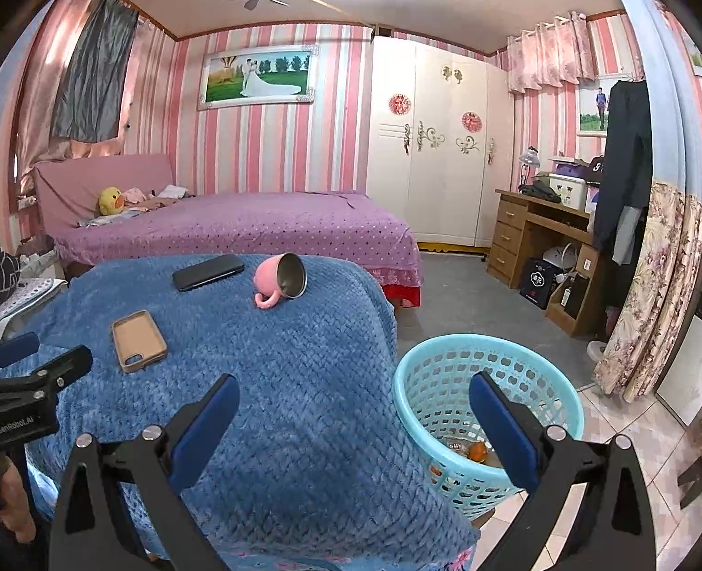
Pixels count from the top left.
From the lens, the spot at (316, 111) is about 2.62 m away.
From the lens, the spot at (231, 355) is about 0.32 m away.
From the lens, the spot at (450, 60) is about 1.99 m away.
From the lens, the spot at (242, 416) is about 0.24 m away.
